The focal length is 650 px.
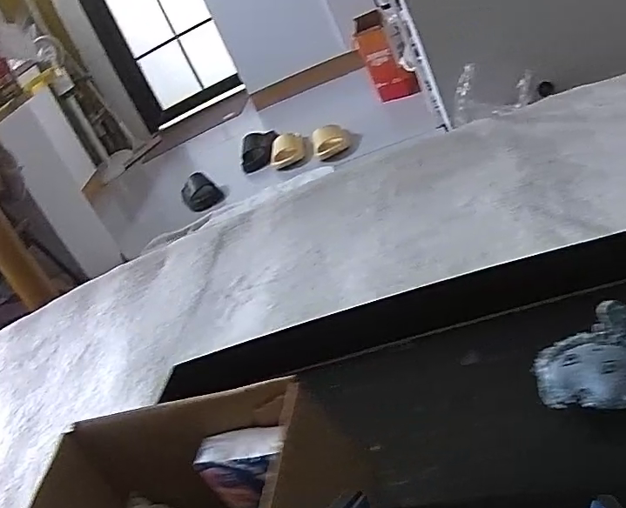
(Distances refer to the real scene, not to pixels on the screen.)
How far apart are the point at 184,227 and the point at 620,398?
1837 millimetres

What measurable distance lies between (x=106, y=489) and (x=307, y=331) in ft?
0.522

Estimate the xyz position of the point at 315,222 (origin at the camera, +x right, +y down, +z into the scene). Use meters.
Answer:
(0.002, -0.030, 0.611)

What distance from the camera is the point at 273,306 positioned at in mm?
528

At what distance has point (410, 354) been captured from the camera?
38.0cm

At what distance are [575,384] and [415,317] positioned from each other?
0.121 metres

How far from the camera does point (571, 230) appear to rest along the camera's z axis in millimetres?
423

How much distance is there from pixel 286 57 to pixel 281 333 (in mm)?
2379

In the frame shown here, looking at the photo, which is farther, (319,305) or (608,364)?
(319,305)

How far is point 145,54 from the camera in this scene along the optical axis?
310.4 centimetres

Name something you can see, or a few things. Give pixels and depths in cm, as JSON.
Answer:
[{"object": "box", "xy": [320, 437], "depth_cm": 25.4}, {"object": "blue-grey fabric toy", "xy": [598, 367], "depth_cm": 27.8}, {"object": "orange carton", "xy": [382, 53], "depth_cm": 202.5}]

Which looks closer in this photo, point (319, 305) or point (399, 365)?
point (399, 365)

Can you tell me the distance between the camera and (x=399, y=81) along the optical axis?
6.712 ft

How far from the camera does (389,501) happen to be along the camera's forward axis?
0.301 metres

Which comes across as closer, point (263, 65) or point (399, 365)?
point (399, 365)

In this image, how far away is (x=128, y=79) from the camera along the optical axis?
314.0 centimetres

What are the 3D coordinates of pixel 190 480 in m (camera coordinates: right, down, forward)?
(-0.065, 0.109, 0.306)

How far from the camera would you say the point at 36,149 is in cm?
175.5
